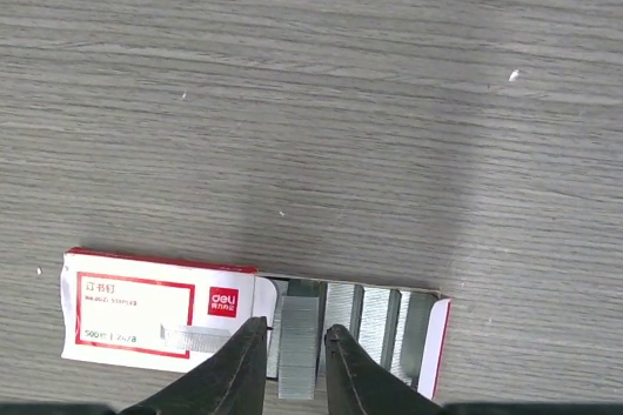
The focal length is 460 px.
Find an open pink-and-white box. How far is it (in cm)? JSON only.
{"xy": [149, 307], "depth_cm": 16.1}
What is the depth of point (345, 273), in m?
0.17
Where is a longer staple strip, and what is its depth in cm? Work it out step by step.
Pixel: (299, 350)
Endpoints: (296, 399), (301, 288)
Span in pixels = sqrt((301 - 296)^2 + (399 - 288)^2) = 111 px
True span: about 3.8 cm
Depth = focal length * true span / span in pixels = 460 * 3.8 / 111 = 15.7 cm
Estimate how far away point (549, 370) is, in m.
0.17
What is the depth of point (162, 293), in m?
0.16
